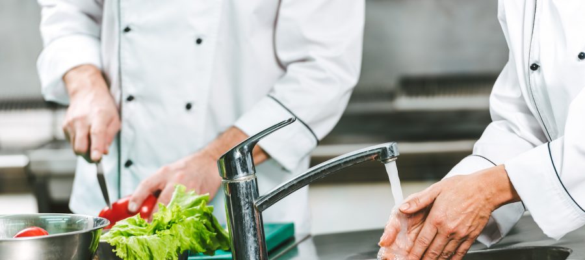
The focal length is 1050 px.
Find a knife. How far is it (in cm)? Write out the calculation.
Location: (102, 183)
Endpoints: (97, 162), (110, 207)
Apparent size = √((110 − 97)² + (207 − 162)²) = 47 px
Actual size ≈ 8.5 cm
Depth = focal length × actual size / apparent size = 1050 × 8.5 / 47 = 189.9 cm
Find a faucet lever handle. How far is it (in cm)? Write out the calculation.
Location: (244, 154)
Endpoints: (221, 175), (294, 117)
Apparent size = √((294 − 221)² + (175 − 117)²) = 93 px
Actual size ≈ 12.8 cm
Depth = focal length × actual size / apparent size = 1050 × 12.8 / 93 = 144.5 cm
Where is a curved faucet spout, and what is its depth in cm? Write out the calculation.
Location: (327, 169)
Endpoints: (255, 203), (395, 143)
Apparent size = √((395 − 255)² + (203 − 143)²) = 152 px
Actual size ≈ 20.1 cm
Depth = focal length × actual size / apparent size = 1050 × 20.1 / 152 = 138.8 cm
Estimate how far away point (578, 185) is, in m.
1.471
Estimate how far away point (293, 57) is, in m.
2.008
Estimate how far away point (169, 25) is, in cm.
201.0
